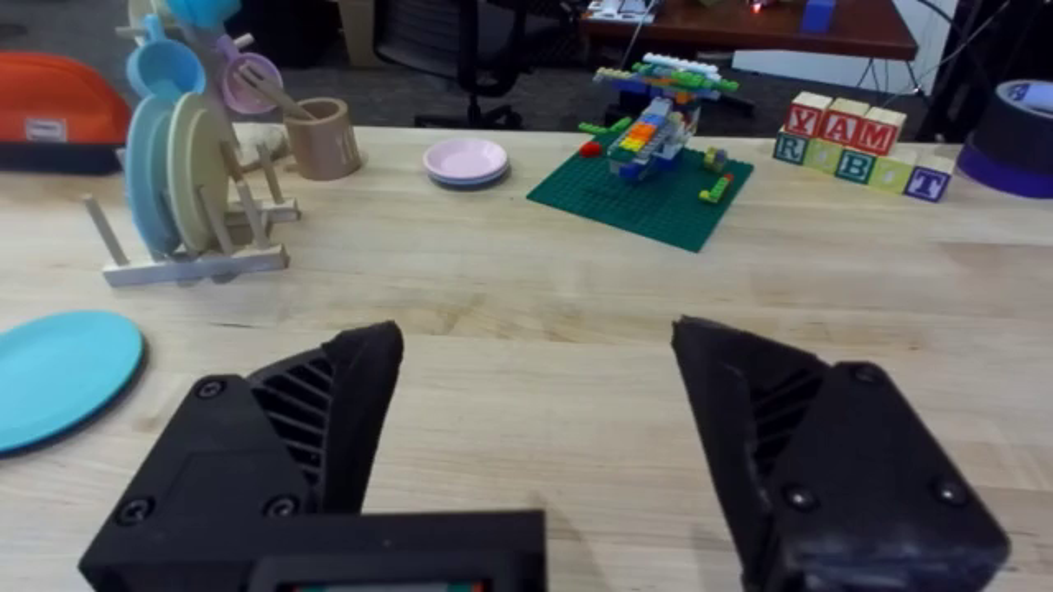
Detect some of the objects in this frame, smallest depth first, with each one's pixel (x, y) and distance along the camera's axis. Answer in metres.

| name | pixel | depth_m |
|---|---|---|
| blue plate | [58, 372] | 0.378 |
| blue plate | [147, 145] | 0.398 |
| beige plate | [194, 160] | 0.413 |
| colorful lego model | [678, 89] | 0.500 |
| green lego baseplate | [665, 206] | 0.522 |
| blue toy cup | [166, 69] | 0.522 |
| wooden letter block | [930, 180] | 0.522 |
| tape roll | [1011, 148] | 0.524 |
| wooden letter block | [881, 129] | 0.525 |
| wooden letter block | [892, 171] | 0.535 |
| wooden letter block | [841, 122] | 0.542 |
| colorful lego model | [843, 138] | 0.547 |
| wooden cup | [324, 148] | 0.548 |
| wooden letter block | [856, 166] | 0.551 |
| wooden letter block | [807, 111] | 0.556 |
| wooden letter block | [821, 155] | 0.565 |
| pink plate | [458, 158] | 0.580 |
| wooden letter block | [790, 148] | 0.582 |
| black office chair | [477, 45] | 1.825 |

